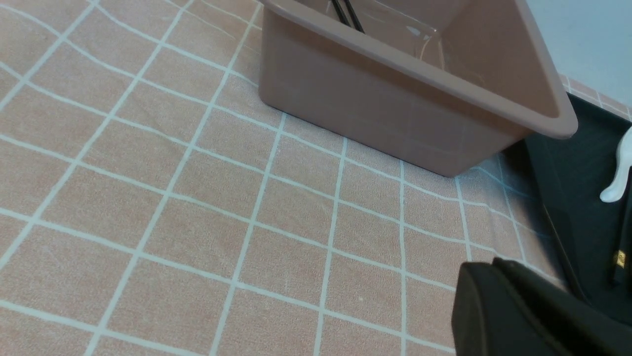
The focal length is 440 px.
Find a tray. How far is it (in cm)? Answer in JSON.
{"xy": [577, 198], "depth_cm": 39.1}
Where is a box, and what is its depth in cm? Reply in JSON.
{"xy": [375, 114], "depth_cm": 29.3}
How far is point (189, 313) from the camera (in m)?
0.201
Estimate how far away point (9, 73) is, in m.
0.244
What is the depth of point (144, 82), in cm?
28.0
